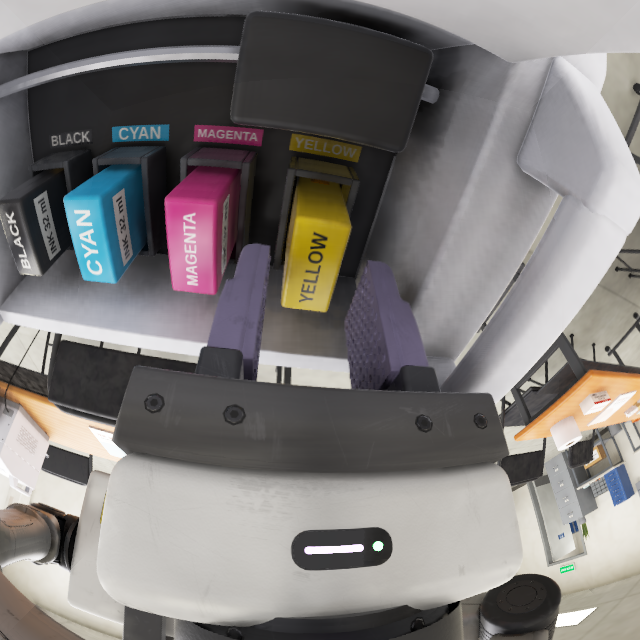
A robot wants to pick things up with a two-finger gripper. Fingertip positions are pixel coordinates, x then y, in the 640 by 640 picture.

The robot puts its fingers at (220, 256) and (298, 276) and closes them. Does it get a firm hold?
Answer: No

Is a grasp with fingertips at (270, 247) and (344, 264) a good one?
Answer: Yes

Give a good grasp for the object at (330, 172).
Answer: [[268, 227], [355, 240]]

